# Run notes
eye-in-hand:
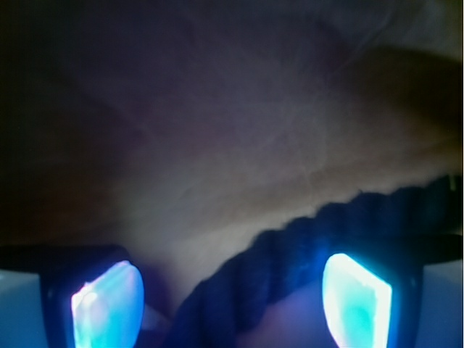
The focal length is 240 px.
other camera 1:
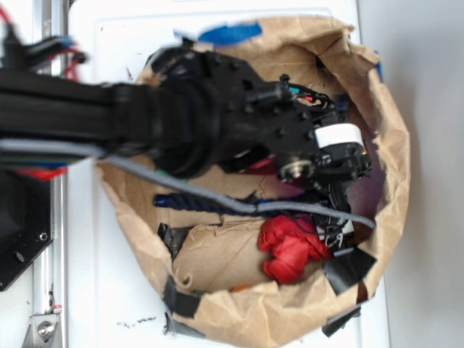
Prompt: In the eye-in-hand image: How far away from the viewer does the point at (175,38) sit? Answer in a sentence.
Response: It's 0.079 m away.

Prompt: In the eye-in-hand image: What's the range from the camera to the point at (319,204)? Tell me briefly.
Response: 0.080 m.

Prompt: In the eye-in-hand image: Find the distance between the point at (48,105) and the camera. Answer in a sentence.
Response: Its depth is about 0.082 m.

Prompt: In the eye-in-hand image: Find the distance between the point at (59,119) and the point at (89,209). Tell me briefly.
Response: Close to 0.034 m.

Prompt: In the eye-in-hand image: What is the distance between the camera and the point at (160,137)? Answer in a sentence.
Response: It's roughly 0.083 m from the lens.

